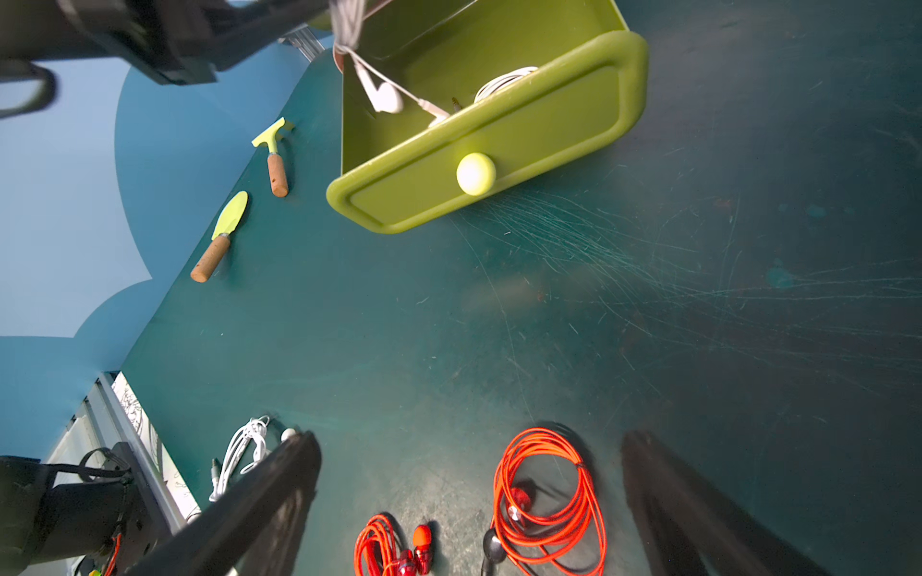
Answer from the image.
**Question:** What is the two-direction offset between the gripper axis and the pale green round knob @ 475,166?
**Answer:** Right 0.8 centimetres; up 5.5 centimetres.

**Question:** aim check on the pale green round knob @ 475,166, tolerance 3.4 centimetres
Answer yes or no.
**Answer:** No.

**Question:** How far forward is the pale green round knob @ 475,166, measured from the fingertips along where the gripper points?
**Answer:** Roughly 13.7 centimetres.

